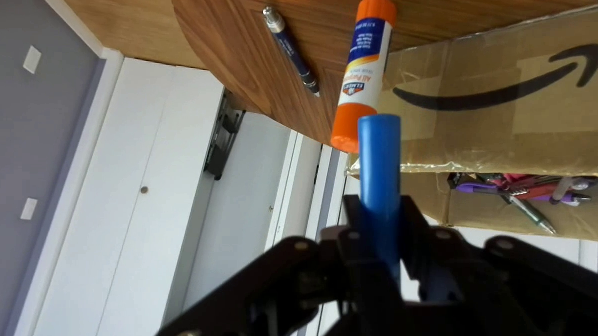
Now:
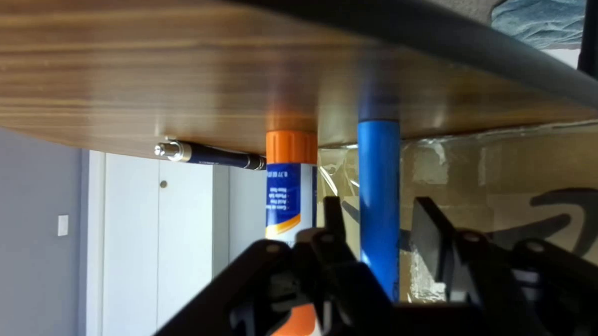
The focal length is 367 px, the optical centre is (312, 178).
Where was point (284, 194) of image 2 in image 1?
[370, 38]
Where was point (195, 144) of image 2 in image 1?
[287, 22]
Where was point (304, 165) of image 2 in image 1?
[387, 23]
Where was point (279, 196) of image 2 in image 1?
[366, 39]
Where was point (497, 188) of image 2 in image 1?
[525, 53]
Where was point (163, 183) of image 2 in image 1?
[144, 189]
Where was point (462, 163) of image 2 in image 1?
[500, 43]
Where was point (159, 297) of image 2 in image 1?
[105, 307]
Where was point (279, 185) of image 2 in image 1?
[367, 32]
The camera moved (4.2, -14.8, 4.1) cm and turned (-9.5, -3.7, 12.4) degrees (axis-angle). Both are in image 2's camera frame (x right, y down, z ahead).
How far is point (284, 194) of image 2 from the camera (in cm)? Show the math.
Same point in image 1: (370, 38)
Lens distortion: small
Corrected for the turn = (370, 38) rotated by (9.5, 3.7, -12.4) degrees = (359, -52)
Parallax in y = -52 - 194 = -246 px
Pixels from centre = -52 - 178 = -230 px
Depth = (focal length · move down - pixels from centre · move ahead) / parallax = (367 · (-14.8) - (-230) · 4.1) / (-246) = (-5431.6 - (-943)) / (-246) = -4488.6 / (-246) = 18.2 cm
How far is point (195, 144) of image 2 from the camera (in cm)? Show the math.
Same point in image 1: (287, 22)
Lens distortion: small
Corrected for the turn = (287, 22) rotated by (9.5, 3.7, -12.4) degrees = (267, -47)
Parallax in y = -47 - 144 = -191 px
Pixels from centre = -47 - 178 = -225 px
Depth = (focal length · move down - pixels from centre · move ahead) / parallax = (367 · (-14.8) - (-225) · 4.1) / (-191) = (-5431.6 - (-922.5)) / (-191) = -4509.1 / (-191) = 23.6 cm
